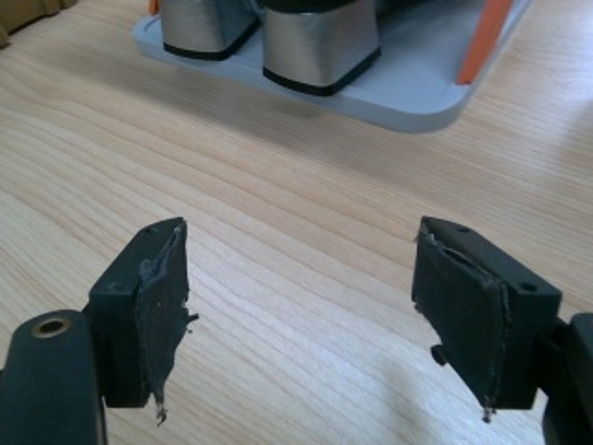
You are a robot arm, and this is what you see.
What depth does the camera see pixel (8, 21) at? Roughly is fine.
Around 330 mm
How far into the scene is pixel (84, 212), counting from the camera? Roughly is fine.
Around 200 mm
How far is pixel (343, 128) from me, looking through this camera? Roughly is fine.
Around 215 mm
